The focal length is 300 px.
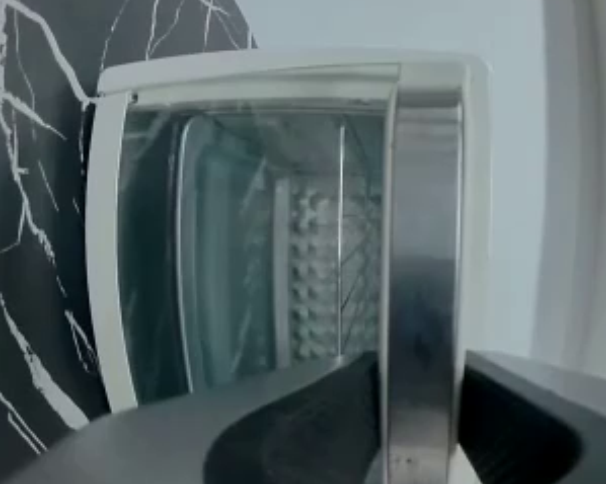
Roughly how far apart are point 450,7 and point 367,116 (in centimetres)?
69.9

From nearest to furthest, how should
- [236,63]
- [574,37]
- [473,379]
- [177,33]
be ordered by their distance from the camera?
1. [473,379]
2. [236,63]
3. [177,33]
4. [574,37]

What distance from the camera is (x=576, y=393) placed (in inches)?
2.16

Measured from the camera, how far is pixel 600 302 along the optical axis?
0.519m

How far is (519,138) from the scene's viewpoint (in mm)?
564

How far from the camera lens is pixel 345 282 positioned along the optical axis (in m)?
0.403

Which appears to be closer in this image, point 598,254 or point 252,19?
point 598,254

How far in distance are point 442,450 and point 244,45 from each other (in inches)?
19.51

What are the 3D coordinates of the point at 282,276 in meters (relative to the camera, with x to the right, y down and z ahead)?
(-0.026, 0.044, 0.406)

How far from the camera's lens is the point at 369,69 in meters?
0.141

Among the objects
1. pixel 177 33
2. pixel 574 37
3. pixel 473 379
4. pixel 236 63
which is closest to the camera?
pixel 473 379

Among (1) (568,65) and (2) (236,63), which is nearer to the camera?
(2) (236,63)

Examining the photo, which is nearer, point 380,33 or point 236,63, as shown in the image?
point 236,63

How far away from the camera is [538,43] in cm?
50.4

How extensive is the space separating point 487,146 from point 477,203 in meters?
0.031

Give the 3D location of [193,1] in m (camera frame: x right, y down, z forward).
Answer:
(-0.137, -0.246, 0.286)

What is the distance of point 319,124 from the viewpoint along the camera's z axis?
7.48 inches

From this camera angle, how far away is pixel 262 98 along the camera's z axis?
165 millimetres

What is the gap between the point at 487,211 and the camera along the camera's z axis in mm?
133

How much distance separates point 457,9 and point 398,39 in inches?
6.95

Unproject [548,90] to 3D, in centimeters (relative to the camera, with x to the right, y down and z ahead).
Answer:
(57.0, -37.6, 51.9)

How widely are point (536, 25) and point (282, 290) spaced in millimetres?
843

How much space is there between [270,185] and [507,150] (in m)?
0.562
